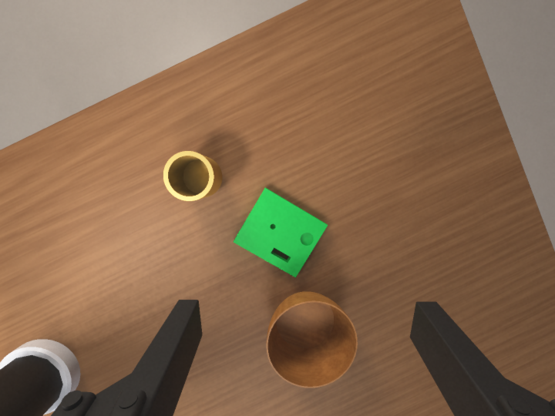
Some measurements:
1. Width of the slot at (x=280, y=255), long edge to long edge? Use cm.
0.8
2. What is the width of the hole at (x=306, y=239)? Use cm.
1.6
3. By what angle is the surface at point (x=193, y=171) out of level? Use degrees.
0
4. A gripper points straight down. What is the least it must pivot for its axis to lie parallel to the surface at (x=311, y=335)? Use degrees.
90
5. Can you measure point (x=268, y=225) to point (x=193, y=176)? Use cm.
10.9
